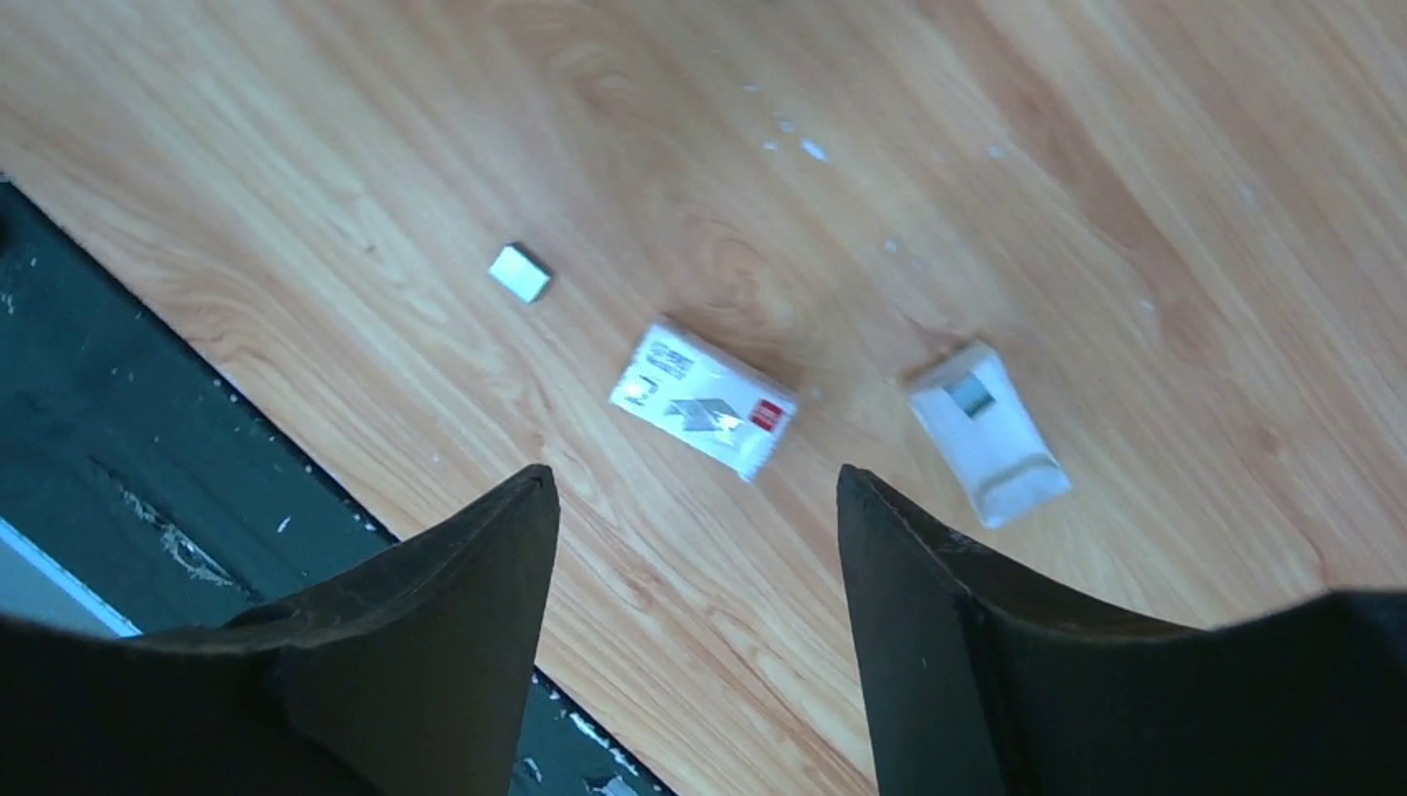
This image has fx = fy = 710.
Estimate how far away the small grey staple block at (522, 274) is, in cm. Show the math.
Real size: about 1.8 cm
Opposite edges: (498, 255), (542, 291)
Size in pixels = sqrt((542 - 498)^2 + (291 - 255)^2) = 57 px
Depth = focal length * real size / size in pixels = 710 * 1.8 / 57 = 22.4 cm
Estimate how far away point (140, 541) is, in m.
0.284
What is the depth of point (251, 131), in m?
0.236
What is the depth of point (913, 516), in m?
0.109
